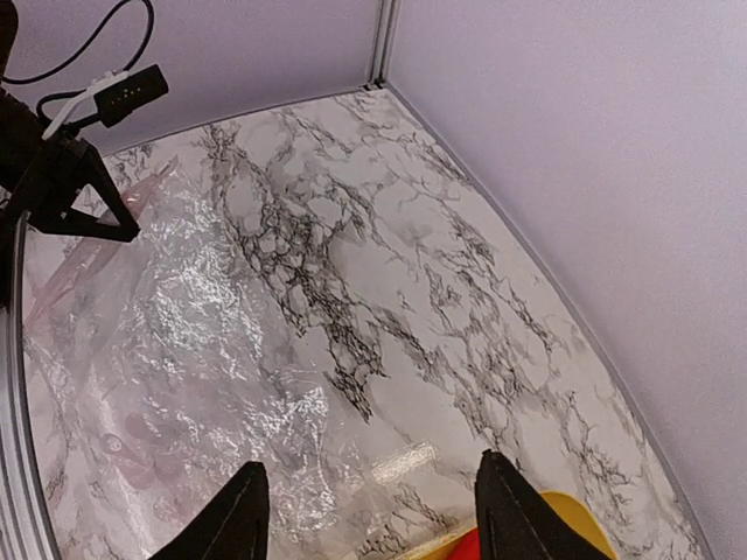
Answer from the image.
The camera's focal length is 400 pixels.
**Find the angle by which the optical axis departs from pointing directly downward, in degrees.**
Around 33 deg.

